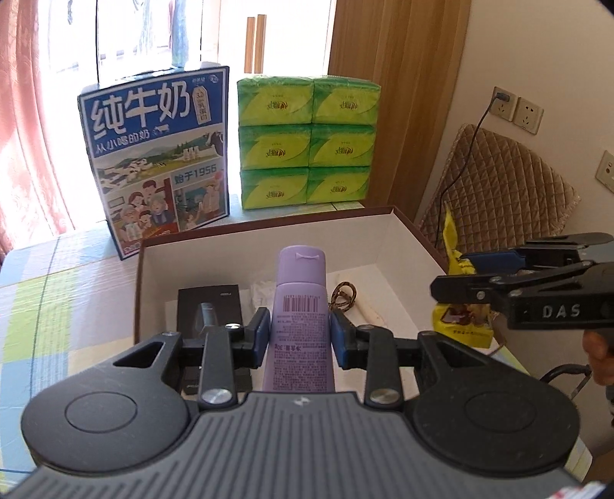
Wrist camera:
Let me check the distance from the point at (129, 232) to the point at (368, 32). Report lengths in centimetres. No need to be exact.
63cm.
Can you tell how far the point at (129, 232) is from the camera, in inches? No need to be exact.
16in.
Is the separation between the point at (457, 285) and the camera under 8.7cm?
No.
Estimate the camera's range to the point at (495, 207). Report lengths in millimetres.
697mm.
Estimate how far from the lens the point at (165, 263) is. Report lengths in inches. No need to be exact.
13in.
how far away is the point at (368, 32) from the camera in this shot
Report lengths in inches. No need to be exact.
20in.
